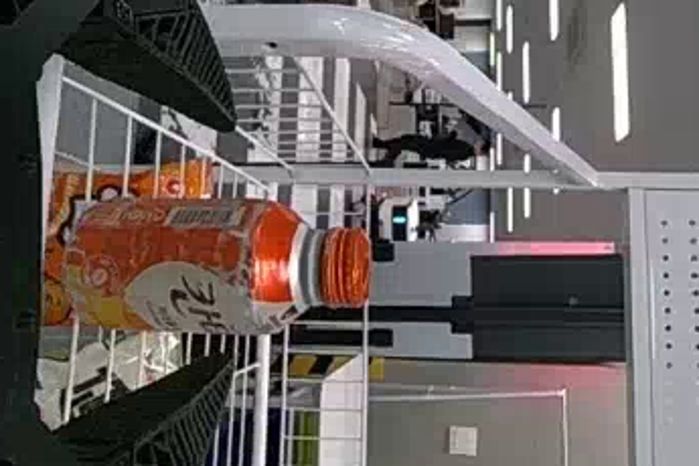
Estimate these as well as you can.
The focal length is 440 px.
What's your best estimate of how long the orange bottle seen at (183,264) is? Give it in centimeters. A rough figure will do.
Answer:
13 centimeters
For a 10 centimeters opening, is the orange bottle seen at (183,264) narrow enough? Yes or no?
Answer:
yes
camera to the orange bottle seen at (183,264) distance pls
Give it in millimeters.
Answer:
182 millimeters
